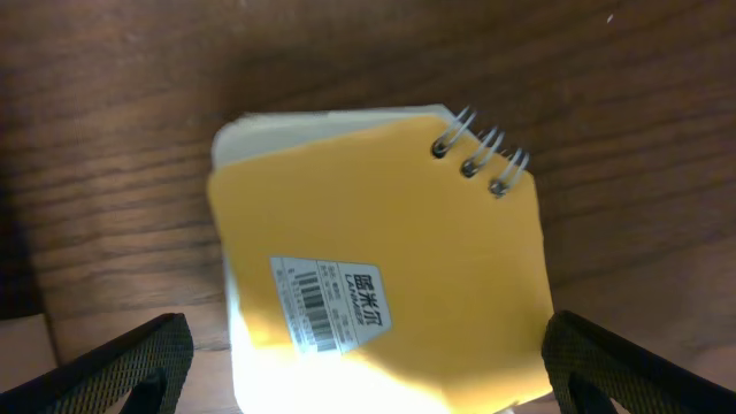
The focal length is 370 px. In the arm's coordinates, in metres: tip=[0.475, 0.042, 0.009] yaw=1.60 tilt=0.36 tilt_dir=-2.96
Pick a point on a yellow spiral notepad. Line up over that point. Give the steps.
Yellow spiral notepad: at (380, 265)
Going straight down, the gripper lands at: (363, 342)
Gap right in the image ≈ 0.004 m
Gap up in the image ≈ 0.020 m
Image right, in the arm's axes = (cos(yaw), sin(yaw)) = (cos(1.60), sin(1.60)) = (-0.029, 1.000)
Image up, in the arm's axes = (-sin(yaw), cos(yaw)) = (-1.000, -0.029)
Move = gap right × image right + gap up × image up = 0.004 × (-0.029, 1.000) + 0.020 × (-1.000, -0.029) = (-0.020, 0.003) m
Target = tip + move = (0.475, 0.042) + (-0.020, 0.003) = (0.455, 0.045) m
Distance to move = √((-0.020)² + 0.003²) = 0.02022 m
Already lined up (within 0.02 m)? 0.02022 ≥ 0.02, so no
